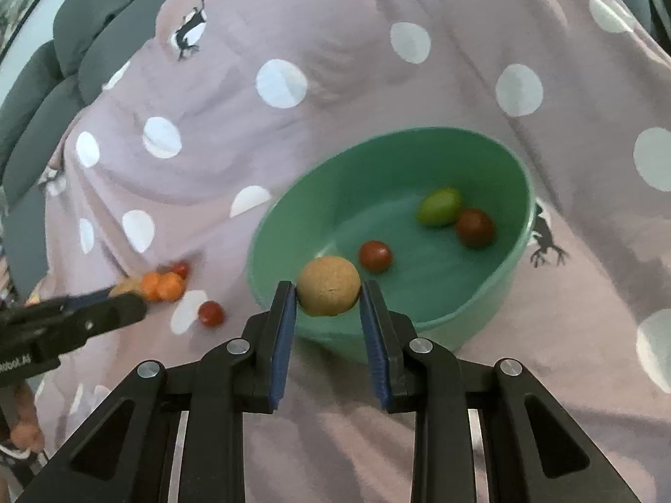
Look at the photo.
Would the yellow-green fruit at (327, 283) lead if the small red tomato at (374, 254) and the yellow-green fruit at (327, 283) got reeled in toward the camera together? yes
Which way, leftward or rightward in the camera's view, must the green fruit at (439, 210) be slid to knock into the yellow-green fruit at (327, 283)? leftward
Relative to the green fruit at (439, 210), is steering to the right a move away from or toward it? toward
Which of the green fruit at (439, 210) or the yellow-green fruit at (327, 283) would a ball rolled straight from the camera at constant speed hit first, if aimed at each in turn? the yellow-green fruit
